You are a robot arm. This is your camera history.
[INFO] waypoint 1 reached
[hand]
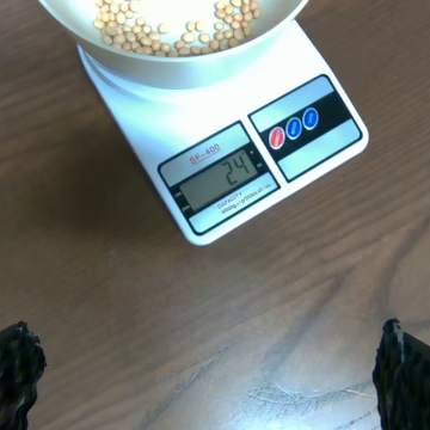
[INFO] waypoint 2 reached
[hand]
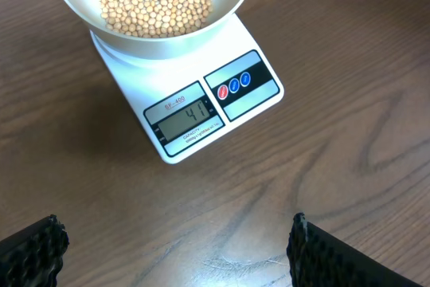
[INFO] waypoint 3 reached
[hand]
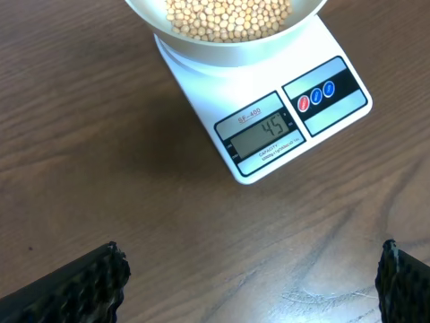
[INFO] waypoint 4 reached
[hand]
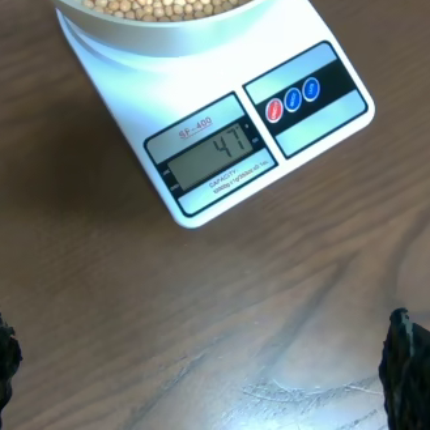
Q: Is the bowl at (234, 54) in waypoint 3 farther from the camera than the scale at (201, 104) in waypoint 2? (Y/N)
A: N
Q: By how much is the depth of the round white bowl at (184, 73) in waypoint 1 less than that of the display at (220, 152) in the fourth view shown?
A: 6.3 centimetres
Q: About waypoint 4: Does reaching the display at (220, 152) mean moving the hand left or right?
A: Right
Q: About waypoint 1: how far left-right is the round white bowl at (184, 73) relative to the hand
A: Left 1.5 centimetres
